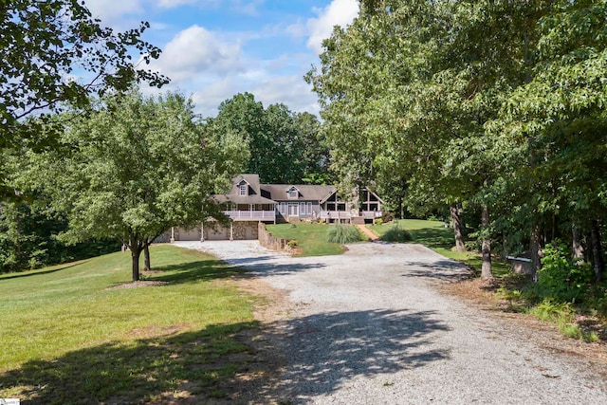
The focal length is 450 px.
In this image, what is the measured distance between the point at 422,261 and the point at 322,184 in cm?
4577

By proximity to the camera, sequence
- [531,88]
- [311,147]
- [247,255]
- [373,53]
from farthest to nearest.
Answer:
[311,147] > [247,255] > [373,53] > [531,88]

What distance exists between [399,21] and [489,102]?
6.21 metres

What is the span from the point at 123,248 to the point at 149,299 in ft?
103

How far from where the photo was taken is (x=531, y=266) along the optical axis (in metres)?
14.9

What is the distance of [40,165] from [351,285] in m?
12.2

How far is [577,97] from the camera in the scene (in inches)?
289

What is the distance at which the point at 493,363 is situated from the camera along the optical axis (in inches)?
277

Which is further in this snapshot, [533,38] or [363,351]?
[533,38]

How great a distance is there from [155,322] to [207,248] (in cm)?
2877

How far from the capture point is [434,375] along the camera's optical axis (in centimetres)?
646

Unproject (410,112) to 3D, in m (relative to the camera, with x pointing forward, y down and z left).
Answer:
(12.85, -2.58, -3.05)

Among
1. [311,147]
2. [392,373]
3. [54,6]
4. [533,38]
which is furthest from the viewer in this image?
[311,147]

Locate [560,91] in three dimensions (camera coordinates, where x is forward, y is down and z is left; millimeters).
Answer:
(7832, -1935, -4475)

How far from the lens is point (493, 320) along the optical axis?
34.2ft

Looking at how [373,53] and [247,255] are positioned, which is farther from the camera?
[247,255]

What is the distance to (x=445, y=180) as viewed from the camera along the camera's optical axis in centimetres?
1388

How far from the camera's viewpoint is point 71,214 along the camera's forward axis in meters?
17.0

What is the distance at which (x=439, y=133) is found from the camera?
13922mm

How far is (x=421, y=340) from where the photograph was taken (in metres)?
8.42

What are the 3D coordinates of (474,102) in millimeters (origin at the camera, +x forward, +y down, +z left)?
(11734, -2602, -4474)

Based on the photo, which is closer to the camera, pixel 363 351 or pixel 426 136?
pixel 363 351

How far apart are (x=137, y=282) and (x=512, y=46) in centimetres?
1663
